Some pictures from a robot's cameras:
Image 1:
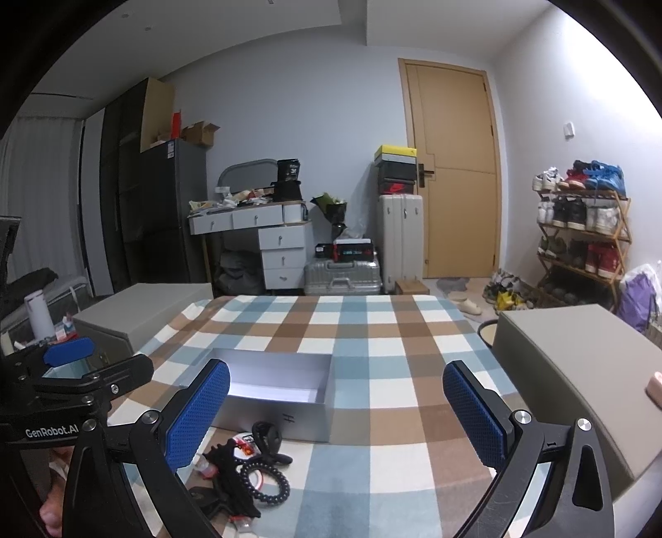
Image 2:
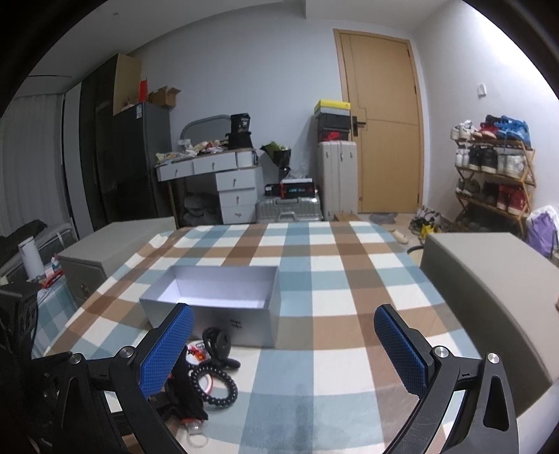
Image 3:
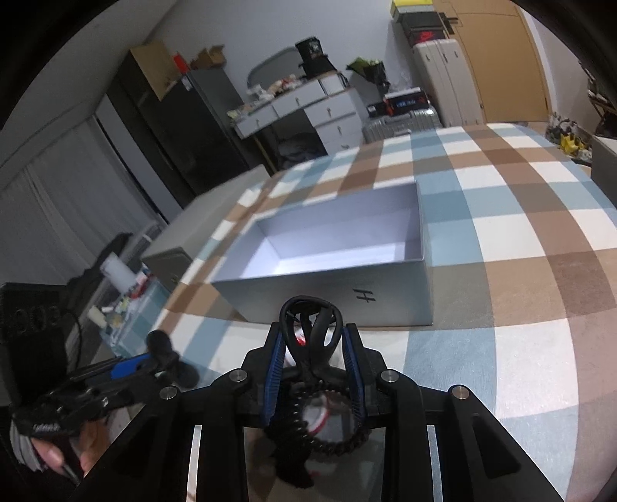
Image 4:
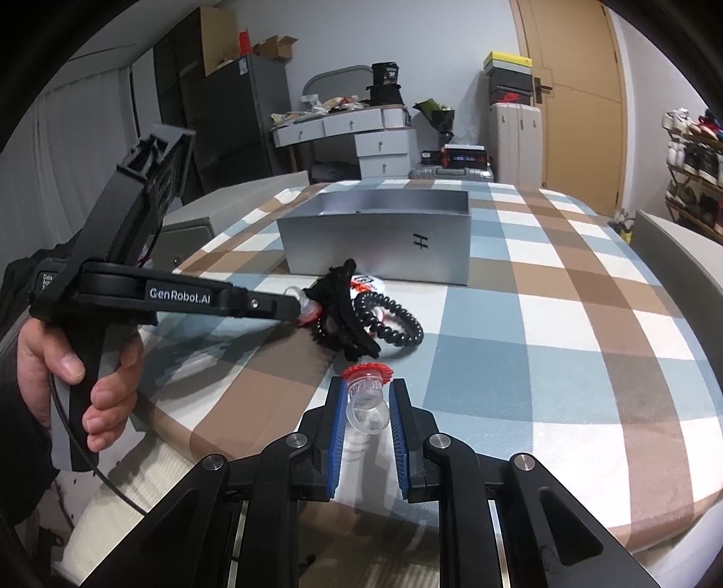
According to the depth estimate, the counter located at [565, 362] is 15 cm from the camera.
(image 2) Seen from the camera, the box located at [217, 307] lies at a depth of 22 cm.
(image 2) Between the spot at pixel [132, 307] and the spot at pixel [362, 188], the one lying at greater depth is the spot at pixel [362, 188].
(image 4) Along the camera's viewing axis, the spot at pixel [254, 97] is 143 cm out.
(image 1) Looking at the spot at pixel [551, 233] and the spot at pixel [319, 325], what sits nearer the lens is the spot at pixel [319, 325].
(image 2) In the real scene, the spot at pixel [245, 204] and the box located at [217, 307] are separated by 164 cm, point to point.
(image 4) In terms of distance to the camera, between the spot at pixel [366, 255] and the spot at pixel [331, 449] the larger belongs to the spot at pixel [366, 255].
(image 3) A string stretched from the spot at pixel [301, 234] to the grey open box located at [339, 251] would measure 5 cm.
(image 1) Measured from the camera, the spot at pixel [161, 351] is 43 cm away.
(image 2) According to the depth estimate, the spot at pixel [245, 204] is 179 cm from the camera.
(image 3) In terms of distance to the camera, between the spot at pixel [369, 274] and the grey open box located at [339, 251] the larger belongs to the grey open box located at [339, 251].
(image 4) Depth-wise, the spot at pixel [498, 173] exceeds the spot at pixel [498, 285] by 113 cm.
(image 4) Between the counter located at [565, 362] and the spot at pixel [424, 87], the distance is 219 cm.
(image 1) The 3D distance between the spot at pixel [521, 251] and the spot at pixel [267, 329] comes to 220 cm.
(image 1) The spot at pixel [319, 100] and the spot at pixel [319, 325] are 215 cm apart.
